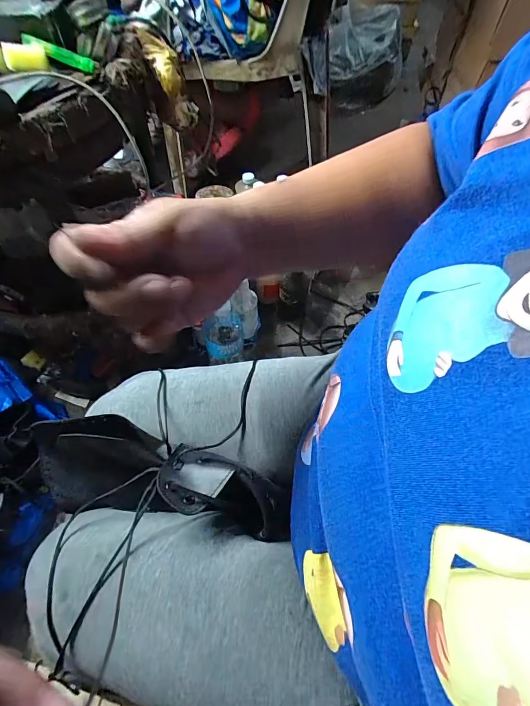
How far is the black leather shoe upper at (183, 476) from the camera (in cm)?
31.7
